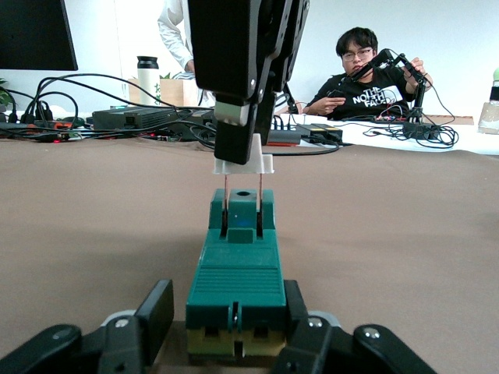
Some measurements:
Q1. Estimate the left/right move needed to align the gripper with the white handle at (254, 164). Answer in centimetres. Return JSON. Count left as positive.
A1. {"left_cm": -1.2}

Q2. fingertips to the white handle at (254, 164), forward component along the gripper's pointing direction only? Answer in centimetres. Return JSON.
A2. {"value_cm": 4.0}

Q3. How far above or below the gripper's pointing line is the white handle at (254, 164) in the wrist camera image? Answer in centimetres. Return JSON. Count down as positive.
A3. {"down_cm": -7.6}

